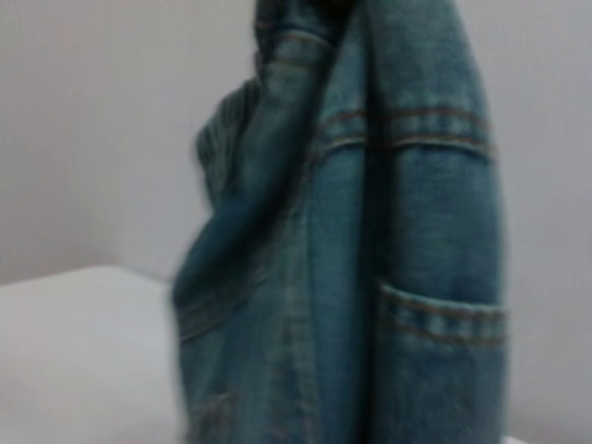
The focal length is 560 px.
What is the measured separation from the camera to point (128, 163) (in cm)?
58.3

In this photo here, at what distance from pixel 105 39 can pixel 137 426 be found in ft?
1.261

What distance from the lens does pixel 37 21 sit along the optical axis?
23.67 inches

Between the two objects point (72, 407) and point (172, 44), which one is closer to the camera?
point (72, 407)

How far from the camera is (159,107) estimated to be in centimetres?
55.0

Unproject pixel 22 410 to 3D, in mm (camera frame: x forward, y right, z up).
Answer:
(371, -184, -123)

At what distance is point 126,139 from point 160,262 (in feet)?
0.433

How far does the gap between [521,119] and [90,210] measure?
46.4cm

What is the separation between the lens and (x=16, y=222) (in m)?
0.675

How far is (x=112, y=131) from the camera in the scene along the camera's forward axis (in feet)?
1.915

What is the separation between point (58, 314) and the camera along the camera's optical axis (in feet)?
1.733

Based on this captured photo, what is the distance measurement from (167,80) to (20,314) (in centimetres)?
25.8

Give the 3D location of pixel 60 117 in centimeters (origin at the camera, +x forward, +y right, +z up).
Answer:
(61.3, -26.2, 11.4)

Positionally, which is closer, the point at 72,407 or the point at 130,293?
the point at 72,407

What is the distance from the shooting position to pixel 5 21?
24.50 inches

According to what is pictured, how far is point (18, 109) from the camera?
25.10 inches

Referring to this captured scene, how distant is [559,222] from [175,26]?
375 millimetres

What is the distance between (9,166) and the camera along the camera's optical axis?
0.661 metres

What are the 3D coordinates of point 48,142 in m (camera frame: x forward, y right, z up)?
(0.627, -0.281, 0.089)

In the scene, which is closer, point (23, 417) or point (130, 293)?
point (23, 417)

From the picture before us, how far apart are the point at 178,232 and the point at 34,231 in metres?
0.209
